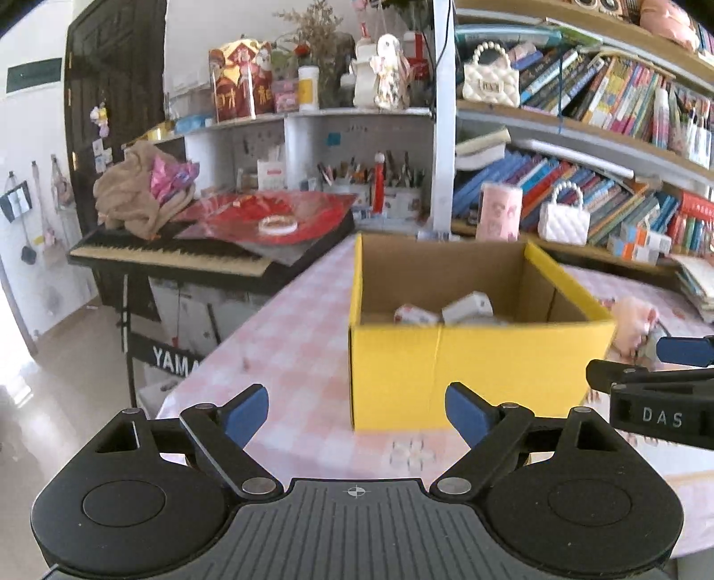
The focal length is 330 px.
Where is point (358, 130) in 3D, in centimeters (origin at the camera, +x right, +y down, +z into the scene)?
(-0.1, -55.8, 94.4)

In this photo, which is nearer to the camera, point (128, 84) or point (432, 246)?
point (432, 246)

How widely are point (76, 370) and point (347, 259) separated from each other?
1774 mm

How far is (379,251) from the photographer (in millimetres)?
420

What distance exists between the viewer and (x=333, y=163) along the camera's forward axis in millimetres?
1008

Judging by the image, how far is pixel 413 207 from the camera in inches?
34.24

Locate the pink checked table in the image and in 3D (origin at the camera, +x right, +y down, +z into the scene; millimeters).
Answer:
(286, 339), at (-92, 40, 418)

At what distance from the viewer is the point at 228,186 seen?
43.35 inches

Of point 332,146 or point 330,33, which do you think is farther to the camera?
point 332,146

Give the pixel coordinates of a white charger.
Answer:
(469, 308)

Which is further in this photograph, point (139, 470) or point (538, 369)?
point (538, 369)

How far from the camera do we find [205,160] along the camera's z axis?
0.980m

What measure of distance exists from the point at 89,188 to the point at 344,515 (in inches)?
94.73

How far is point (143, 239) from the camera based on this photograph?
0.768m

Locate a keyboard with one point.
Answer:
[174,254]

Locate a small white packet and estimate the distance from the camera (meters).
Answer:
[415, 315], 0.432 meters

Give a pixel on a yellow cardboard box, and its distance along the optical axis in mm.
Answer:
(469,370), 248 mm

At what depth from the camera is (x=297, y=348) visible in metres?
0.400

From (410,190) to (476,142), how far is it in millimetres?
249

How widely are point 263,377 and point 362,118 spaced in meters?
0.886

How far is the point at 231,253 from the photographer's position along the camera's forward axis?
63.5cm

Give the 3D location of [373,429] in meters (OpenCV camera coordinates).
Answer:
(0.014, 0.109, 0.287)
